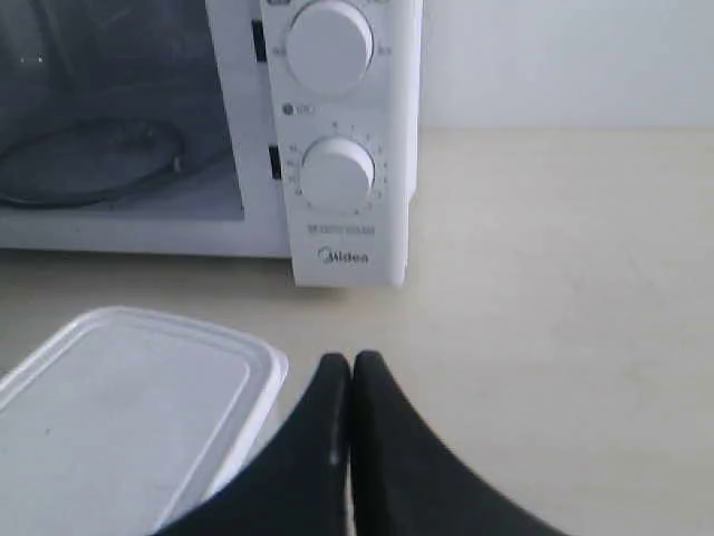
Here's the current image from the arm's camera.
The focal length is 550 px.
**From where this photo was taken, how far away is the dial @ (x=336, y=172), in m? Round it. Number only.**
0.33

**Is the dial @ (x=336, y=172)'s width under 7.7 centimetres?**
Yes.

